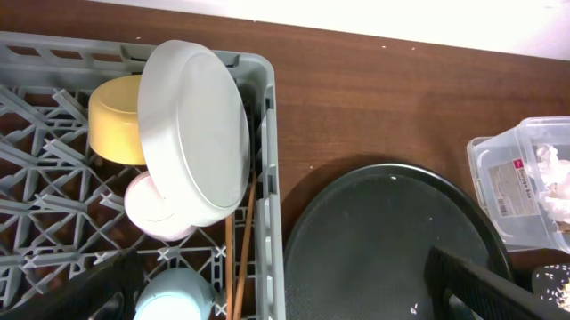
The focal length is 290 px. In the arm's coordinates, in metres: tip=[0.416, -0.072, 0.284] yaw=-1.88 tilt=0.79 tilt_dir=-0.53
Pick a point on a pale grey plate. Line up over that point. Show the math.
Pale grey plate: at (197, 133)
Going straight down, the gripper lands at: (234, 254)
Gap right in the image: about -0.046 m
Gap up in the image: about 0.097 m
Image right, in the arm's axes = (cos(yaw), sin(yaw)) = (cos(-1.88), sin(-1.88)) = (-0.304, -0.953)
Image up, in the arm's axes = (-sin(yaw), cos(yaw)) = (0.953, -0.304)
Move = gap right * image right + gap up * image up = -0.046 * (-0.304, -0.953) + 0.097 * (0.953, -0.304) = (0.106, 0.014) m
New position = tip + move = (0.416, -0.072) + (0.106, 0.014) = (0.522, -0.058) m
Length of the move = sqrt(0.106^2 + 0.014^2) = 0.107 m
Already lined up (within 0.02 m)? 0.107 >= 0.02, so no
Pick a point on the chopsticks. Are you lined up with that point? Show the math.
Chopsticks: at (243, 259)
Going straight down, the gripper lands at: (234, 254)
Gap right in the image: about 0.010 m
Gap up in the image: about -0.006 m
Image right, in the arm's axes = (cos(yaw), sin(yaw)) = (cos(-1.88), sin(-1.88)) = (-0.304, -0.953)
Image up, in the arm's axes = (-sin(yaw), cos(yaw)) = (0.953, -0.304)
Move = gap right * image right + gap up * image up = 0.010 * (-0.304, -0.953) + (-0.006) * (0.953, -0.304) = (-0.009, -0.008) m
New position = tip + move = (0.416, -0.072) + (-0.009, -0.008) = (0.407, -0.080) m
Length of the move = sqrt((-0.009)^2 + (-0.008)^2) = 0.012 m
Lined up (within 0.02 m)? 0.012 < 0.02, so yes
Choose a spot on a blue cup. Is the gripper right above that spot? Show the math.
Blue cup: at (174, 298)
Going straight down, the gripper lands at: (234, 254)
Gap right in the image: about -0.055 m
Gap up in the image: about -0.036 m
Image right, in the arm's axes = (cos(yaw), sin(yaw)) = (cos(-1.88), sin(-1.88)) = (-0.304, -0.953)
Image up, in the arm's axes = (-sin(yaw), cos(yaw)) = (0.953, -0.304)
Move = gap right * image right + gap up * image up = -0.055 * (-0.304, -0.953) + (-0.036) * (0.953, -0.304) = (-0.018, 0.063) m
New position = tip + move = (0.416, -0.072) + (-0.018, 0.063) = (0.398, -0.009) m
Length of the move = sqrt((-0.018)^2 + 0.063^2) = 0.066 m
Lined up (within 0.02 m)? 0.066 >= 0.02, so no
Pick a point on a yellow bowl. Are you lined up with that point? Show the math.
Yellow bowl: at (114, 120)
Going straight down, the gripper lands at: (234, 254)
Gap right in the image: about -0.126 m
Gap up in the image: about 0.119 m
Image right, in the arm's axes = (cos(yaw), sin(yaw)) = (cos(-1.88), sin(-1.88)) = (-0.304, -0.953)
Image up, in the arm's axes = (-sin(yaw), cos(yaw)) = (0.953, -0.304)
Move = gap right * image right + gap up * image up = -0.126 * (-0.304, -0.953) + 0.119 * (0.953, -0.304) = (0.152, 0.084) m
New position = tip + move = (0.416, -0.072) + (0.152, 0.084) = (0.568, 0.012) m
Length of the move = sqrt(0.152^2 + 0.084^2) = 0.174 m
Lined up (within 0.02 m)? 0.174 >= 0.02, so no
